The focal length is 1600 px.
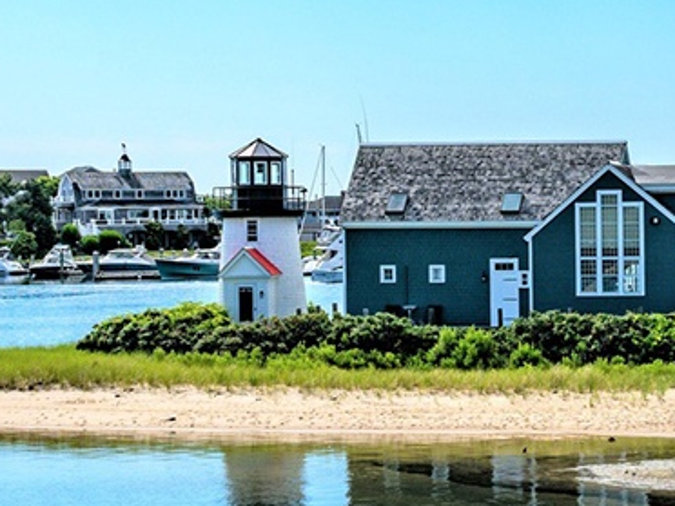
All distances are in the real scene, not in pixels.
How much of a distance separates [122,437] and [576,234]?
54.6ft

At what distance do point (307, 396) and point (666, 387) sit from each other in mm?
8566

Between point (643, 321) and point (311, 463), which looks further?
point (643, 321)

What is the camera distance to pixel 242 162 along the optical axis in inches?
2017

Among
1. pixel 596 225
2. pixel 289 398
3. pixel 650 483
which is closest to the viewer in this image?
pixel 650 483

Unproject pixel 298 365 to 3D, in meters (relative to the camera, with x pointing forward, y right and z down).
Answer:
(41.19, -1.00, 2.90)

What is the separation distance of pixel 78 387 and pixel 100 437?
532 cm

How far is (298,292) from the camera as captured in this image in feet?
166

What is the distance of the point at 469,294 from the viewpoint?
48254 mm

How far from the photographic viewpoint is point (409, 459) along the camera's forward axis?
31.3 meters

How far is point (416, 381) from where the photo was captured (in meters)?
38.9

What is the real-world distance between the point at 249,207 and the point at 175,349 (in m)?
7.22

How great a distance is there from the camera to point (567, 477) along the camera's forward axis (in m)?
28.3

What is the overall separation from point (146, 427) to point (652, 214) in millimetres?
17368

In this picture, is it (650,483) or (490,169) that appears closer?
(650,483)

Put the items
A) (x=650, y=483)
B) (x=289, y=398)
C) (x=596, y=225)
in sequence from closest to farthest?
(x=650, y=483) → (x=289, y=398) → (x=596, y=225)

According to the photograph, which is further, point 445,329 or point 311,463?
point 445,329

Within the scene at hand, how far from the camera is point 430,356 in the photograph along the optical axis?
40.9 meters

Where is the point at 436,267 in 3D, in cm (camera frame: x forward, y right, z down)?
(4841, 300, 44)

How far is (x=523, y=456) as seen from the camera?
31166 millimetres

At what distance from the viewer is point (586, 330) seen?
4045 cm

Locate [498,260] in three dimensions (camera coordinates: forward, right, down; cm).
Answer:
(4808, 484, 22)

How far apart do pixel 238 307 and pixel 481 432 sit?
1711 cm
